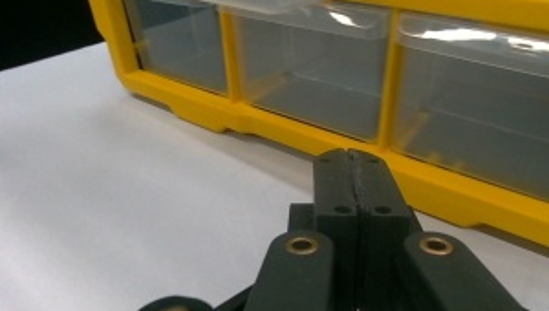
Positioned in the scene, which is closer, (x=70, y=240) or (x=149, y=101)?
(x=70, y=240)

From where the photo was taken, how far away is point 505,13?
0.519 feet

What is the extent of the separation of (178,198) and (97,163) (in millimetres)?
77

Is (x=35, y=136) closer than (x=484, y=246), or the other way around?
(x=484, y=246)

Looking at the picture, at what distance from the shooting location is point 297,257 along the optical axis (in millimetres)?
72

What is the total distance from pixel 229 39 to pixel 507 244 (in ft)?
0.696

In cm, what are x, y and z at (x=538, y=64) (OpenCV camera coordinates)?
(10.9, -3.8, 15.5)

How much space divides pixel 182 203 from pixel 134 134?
0.334 ft

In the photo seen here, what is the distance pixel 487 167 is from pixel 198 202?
0.166 m

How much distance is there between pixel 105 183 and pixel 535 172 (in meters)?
0.252

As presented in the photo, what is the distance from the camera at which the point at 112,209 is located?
0.246m

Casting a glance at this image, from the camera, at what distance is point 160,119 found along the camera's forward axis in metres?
0.338

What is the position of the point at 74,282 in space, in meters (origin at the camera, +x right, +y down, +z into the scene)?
(-0.097, 0.062, 0.201)

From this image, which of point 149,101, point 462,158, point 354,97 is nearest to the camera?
point 462,158

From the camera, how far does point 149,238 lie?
22.3cm

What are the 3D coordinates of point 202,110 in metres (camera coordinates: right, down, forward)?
(-0.054, -0.034, 0.312)

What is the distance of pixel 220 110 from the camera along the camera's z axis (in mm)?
298

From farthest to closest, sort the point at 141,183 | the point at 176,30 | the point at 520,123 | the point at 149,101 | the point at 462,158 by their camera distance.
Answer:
the point at 149,101
the point at 176,30
the point at 141,183
the point at 462,158
the point at 520,123

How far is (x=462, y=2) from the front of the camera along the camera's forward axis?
0.168 metres

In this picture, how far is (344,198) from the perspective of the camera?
0.295ft

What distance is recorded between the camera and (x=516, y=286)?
176 mm

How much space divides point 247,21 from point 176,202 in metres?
0.122

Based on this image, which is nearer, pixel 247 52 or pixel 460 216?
pixel 460 216
